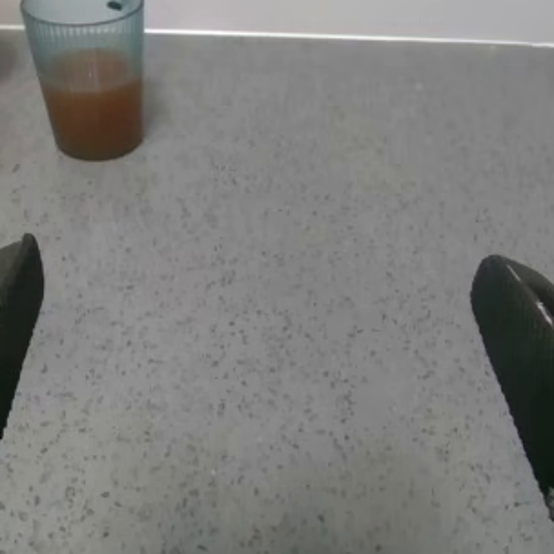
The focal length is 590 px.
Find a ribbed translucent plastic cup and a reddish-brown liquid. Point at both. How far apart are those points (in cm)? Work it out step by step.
Ribbed translucent plastic cup: at (62, 39), depth ≈ 38.8 cm
Reddish-brown liquid: at (92, 90), depth ≈ 41.4 cm
Gap across the image ≈ 2.9 cm
Depth gap = 41.4 − 38.8 = 2.6 cm
Distance = √(gap across the image² + depth gap²) = √(2.9² + 2.6²) = 3.9 cm
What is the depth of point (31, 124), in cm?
49.7
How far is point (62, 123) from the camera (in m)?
0.438
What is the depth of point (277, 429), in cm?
29.7
